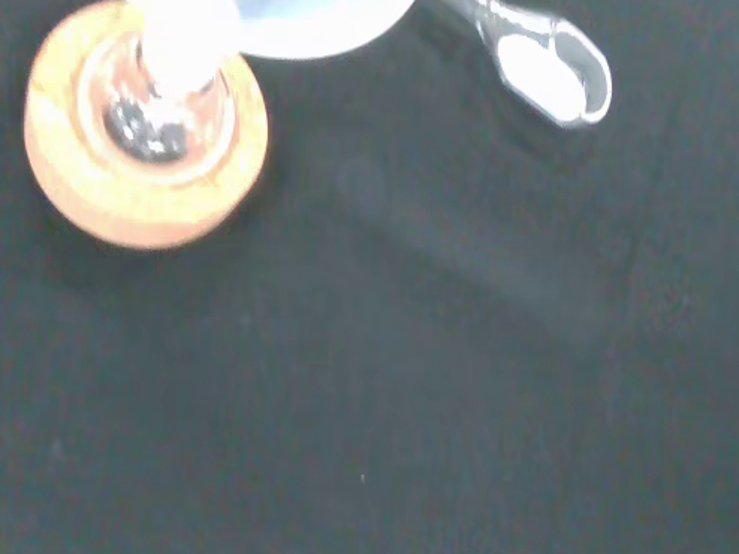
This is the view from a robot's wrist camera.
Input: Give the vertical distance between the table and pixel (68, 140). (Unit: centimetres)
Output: 3.0 cm
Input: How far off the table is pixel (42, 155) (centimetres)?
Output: 2.5 cm
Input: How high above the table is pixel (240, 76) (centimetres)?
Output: 3.0 cm
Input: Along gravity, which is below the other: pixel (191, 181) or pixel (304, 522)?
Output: pixel (304, 522)
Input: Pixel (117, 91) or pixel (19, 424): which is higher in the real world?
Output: pixel (117, 91)
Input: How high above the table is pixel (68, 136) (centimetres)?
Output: 3.0 cm
